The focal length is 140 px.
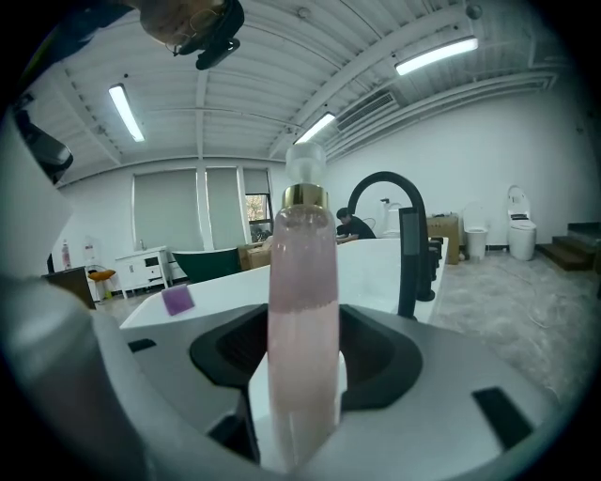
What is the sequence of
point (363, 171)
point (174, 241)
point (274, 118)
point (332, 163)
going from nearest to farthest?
point (274, 118)
point (174, 241)
point (363, 171)
point (332, 163)

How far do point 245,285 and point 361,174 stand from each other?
11.589ft

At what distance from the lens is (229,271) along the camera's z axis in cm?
263.9

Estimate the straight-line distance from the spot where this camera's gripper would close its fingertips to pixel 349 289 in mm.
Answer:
995

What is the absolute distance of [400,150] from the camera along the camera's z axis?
228.9cm

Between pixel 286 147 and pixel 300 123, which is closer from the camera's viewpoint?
pixel 300 123

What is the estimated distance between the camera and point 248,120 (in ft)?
6.988

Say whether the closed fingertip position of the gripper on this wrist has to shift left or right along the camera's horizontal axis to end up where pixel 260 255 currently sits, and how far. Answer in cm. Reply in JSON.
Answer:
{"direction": "left", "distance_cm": 72.6}

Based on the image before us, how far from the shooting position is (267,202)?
4.062 meters

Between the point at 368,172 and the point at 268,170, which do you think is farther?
the point at 268,170

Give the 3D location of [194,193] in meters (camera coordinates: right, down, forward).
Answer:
(-2.555, -1.043, 2.735)

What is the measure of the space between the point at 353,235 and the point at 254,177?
10.276ft

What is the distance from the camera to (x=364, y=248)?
1.132 m

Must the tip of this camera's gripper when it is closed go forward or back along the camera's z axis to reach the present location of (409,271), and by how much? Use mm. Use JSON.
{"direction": "forward", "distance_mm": 75}

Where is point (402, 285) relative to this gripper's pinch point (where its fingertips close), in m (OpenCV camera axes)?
(0.164, 0.023, 0.086)

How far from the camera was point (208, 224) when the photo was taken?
2854 millimetres

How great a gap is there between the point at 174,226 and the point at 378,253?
3.767 meters

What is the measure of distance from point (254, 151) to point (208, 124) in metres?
1.402

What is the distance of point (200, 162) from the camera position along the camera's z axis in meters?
2.701

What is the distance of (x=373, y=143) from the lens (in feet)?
8.871

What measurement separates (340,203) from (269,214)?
2.111 m

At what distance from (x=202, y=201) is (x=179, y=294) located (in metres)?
3.114

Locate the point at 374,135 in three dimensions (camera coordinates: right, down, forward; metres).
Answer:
(1.577, -2.297, 2.578)

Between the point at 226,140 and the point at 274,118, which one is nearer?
the point at 274,118

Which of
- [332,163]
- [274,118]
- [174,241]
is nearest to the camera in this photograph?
[274,118]

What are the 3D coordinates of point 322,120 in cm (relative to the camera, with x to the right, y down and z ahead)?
(32.8, -208.7, 208.2)

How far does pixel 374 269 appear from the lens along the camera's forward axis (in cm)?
101.6
